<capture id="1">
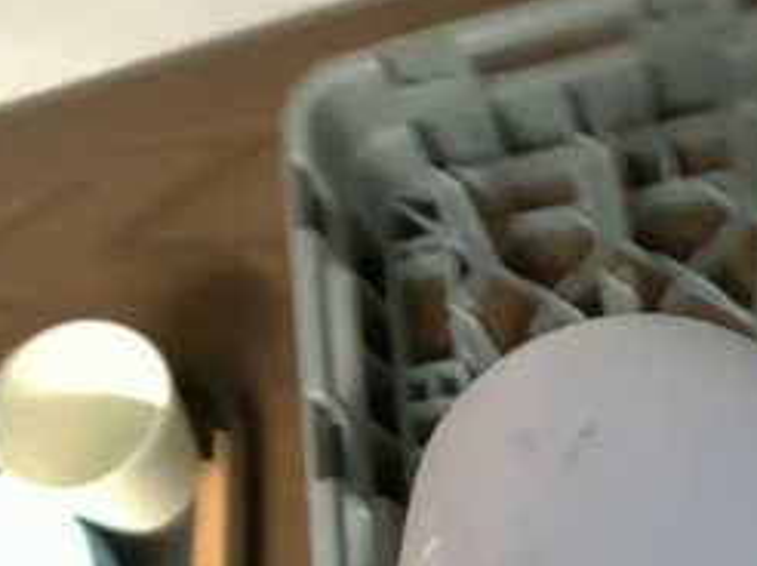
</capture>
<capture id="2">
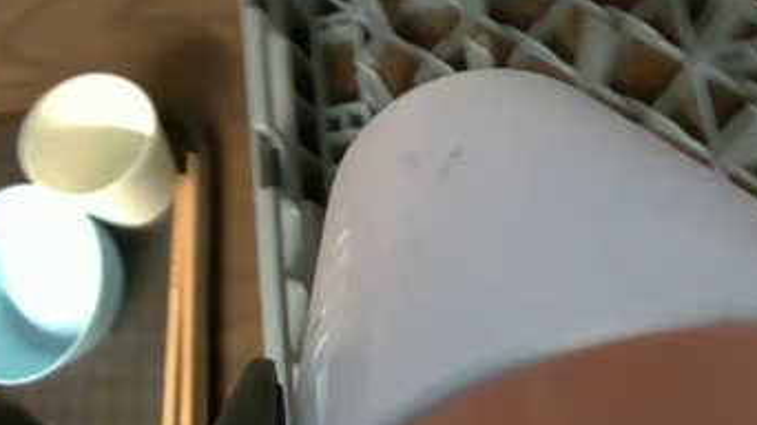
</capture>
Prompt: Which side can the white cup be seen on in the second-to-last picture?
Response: left

